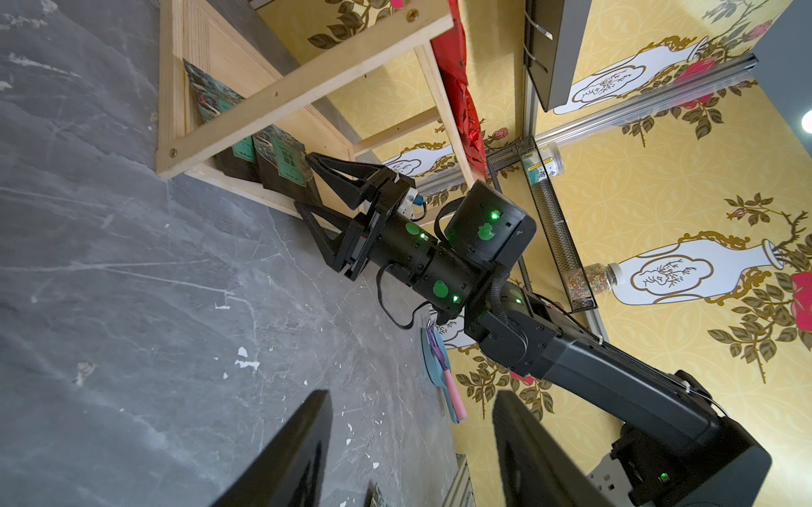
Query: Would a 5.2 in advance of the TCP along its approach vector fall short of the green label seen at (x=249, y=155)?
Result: yes
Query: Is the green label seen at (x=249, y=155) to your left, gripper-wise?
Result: yes
